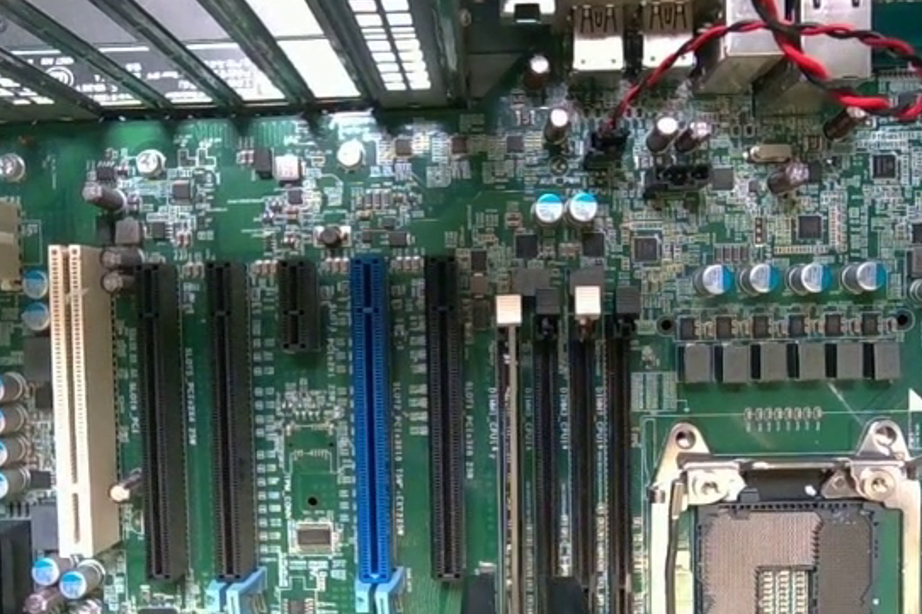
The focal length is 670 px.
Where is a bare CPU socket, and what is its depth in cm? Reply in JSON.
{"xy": [786, 570], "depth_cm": 19.0}
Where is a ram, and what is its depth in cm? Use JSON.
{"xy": [511, 444], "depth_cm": 19.1}
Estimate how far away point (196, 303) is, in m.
0.194
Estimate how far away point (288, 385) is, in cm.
19.4
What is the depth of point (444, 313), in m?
0.189
